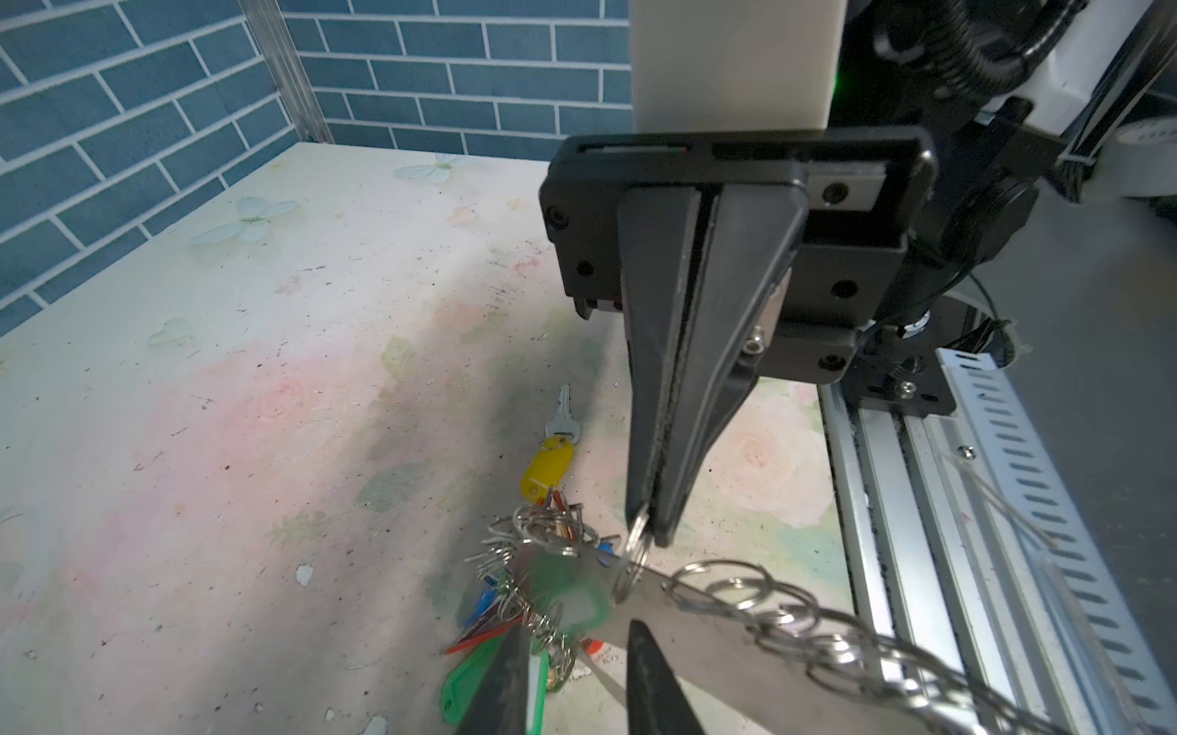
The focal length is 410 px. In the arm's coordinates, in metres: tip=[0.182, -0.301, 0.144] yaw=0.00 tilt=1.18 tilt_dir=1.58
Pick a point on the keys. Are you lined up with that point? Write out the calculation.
Keys: pixel (546, 470)
Going straight down, the gripper lands at: (574, 718)
Offset right in the image ≈ -0.016 m
Offset up in the image ≈ 0.125 m
Image right, in the arm's axes = (cos(yaw), sin(yaw)) = (cos(0.00), sin(0.00)) = (1.000, 0.000)
Image up, in the arm's axes = (-sin(yaw), cos(yaw)) = (0.000, 1.000)
Move = offset right × image right + offset up × image up = -0.016 × (1.000, 0.000) + 0.125 × (0.000, 1.000) = (-0.016, 0.125) m
Target = tip + move = (0.182, -0.301) + (-0.016, 0.125) = (0.166, -0.176) m
Length of the move = √((-0.016)² + 0.125²) = 0.126 m
Lined up (within 0.02 m)? 0.126 ≥ 0.02, so no
